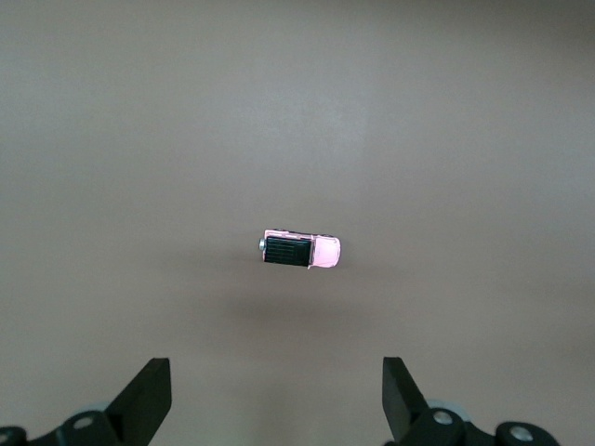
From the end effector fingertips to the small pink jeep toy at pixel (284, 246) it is 16.0 in.
